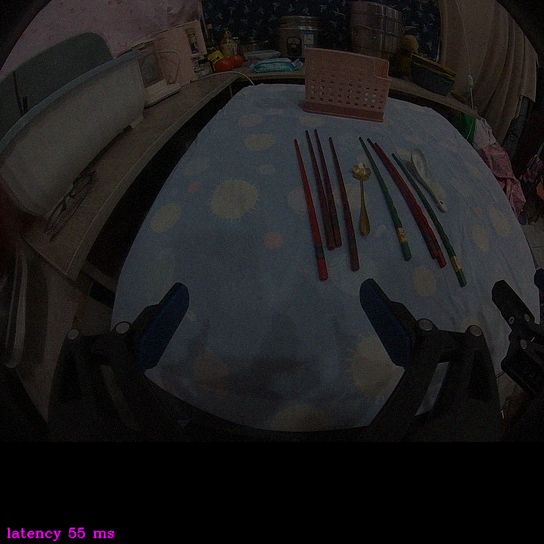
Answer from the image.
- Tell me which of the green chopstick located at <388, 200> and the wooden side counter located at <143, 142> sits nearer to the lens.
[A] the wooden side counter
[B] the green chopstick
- [B]
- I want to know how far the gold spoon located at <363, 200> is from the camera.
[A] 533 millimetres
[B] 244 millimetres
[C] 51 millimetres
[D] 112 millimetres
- [B]
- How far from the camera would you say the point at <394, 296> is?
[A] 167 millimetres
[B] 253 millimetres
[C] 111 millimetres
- [A]
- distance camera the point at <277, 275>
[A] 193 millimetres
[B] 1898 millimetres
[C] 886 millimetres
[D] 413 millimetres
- [A]
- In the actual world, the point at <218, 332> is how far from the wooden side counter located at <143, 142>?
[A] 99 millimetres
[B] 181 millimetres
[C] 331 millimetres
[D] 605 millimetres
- [C]
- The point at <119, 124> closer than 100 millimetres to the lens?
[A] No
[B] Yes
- [A]
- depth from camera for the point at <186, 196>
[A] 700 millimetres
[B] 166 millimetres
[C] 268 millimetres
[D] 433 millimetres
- [C]
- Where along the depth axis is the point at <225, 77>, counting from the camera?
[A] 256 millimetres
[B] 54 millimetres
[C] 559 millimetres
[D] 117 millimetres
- [C]
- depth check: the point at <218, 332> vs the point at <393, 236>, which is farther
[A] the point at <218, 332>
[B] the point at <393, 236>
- [B]
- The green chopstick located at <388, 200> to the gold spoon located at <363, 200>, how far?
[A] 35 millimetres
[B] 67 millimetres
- [A]
